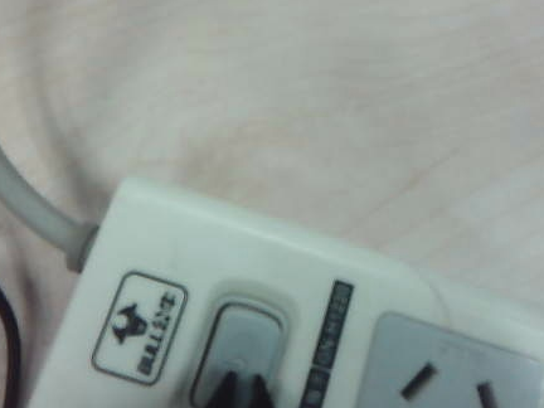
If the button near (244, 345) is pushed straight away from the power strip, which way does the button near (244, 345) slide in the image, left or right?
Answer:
left
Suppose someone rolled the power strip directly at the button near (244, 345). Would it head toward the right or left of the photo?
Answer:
left
